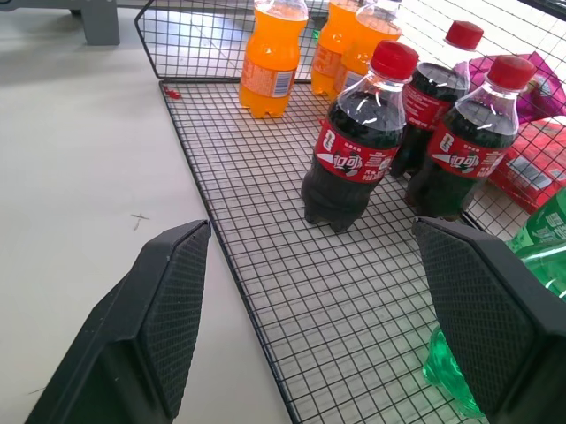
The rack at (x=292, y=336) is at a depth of 23.9 cm.
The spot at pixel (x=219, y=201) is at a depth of 31.2 cm.
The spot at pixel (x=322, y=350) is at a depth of 23.8 cm.
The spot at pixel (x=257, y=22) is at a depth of 36.0 cm.
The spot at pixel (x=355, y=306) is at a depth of 26.9 cm.
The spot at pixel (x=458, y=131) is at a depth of 28.4 cm.
